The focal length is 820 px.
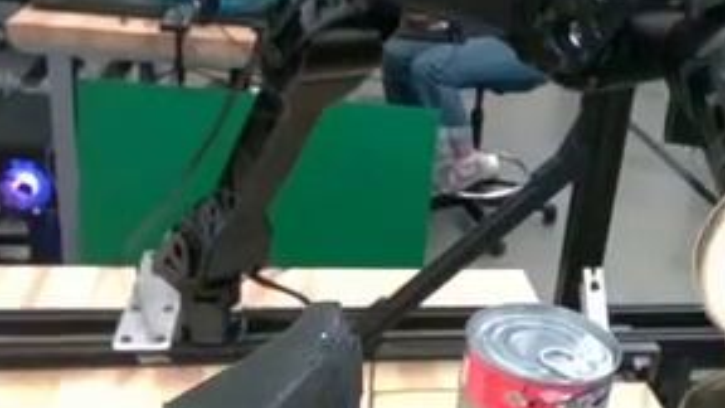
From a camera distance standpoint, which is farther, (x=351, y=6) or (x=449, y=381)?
(x=449, y=381)

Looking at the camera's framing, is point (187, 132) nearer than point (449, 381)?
No

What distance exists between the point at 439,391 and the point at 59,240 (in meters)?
1.813

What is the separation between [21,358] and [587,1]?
660 millimetres

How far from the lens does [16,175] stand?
91.14 inches

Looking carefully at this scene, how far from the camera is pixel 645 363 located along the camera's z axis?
0.856 meters

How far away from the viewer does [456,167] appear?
300.7 cm

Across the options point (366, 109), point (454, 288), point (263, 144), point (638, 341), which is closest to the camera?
point (263, 144)

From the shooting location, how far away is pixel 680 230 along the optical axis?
3233 millimetres

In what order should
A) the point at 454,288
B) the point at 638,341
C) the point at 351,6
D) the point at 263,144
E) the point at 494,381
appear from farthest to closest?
the point at 454,288, the point at 638,341, the point at 263,144, the point at 351,6, the point at 494,381

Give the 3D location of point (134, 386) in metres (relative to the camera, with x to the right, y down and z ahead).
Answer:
(-0.206, 0.169, 0.803)

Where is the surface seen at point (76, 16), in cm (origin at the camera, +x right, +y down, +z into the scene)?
(-65.6, -44.1, 206.4)

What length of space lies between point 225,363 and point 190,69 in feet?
4.375

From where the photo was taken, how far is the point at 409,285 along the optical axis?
0.859m

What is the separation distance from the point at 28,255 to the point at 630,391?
6.575 feet

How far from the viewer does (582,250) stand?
805mm

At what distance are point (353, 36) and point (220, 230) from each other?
0.259 m

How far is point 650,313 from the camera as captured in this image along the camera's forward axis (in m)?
0.912

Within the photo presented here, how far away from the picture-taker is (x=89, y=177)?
83.26 inches

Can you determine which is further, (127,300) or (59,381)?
(127,300)

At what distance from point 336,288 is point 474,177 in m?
2.170

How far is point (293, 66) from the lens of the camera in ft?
1.846

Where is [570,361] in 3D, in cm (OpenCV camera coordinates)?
(11.4, 8.6, 43.4)
